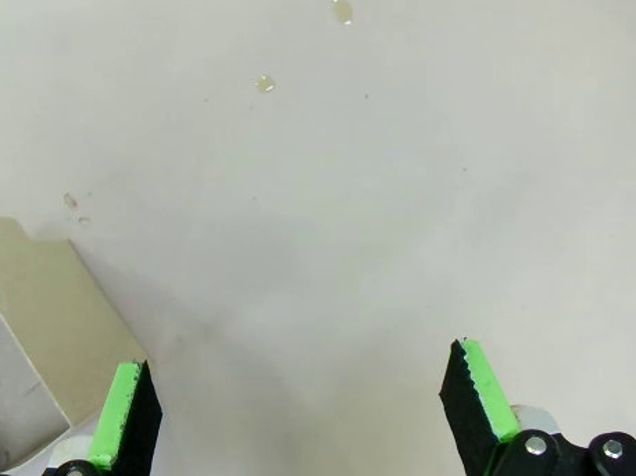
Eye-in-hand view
Q: What's the camera depth reading for the surface at column 453, row 287? Give it in inches. Roughly is fine. Digits only.
A: 10
Q: Which is farther out, the surface at column 443, row 46 or the surface at column 103, row 475?
A: surface at column 443, row 46
Q: Of the surface at column 439, row 375 and the surface at column 613, row 35, which sits deeper in the scene?
A: surface at column 613, row 35
Q: How much distance separates the camera from the surface at column 432, row 71? Give it in inches. Roughly is fine. Digits only.
A: 11
Q: I want to know how far the surface at column 350, row 232 is from the camera. Give it in inches. Roughly is fine. Digits only.
A: 10
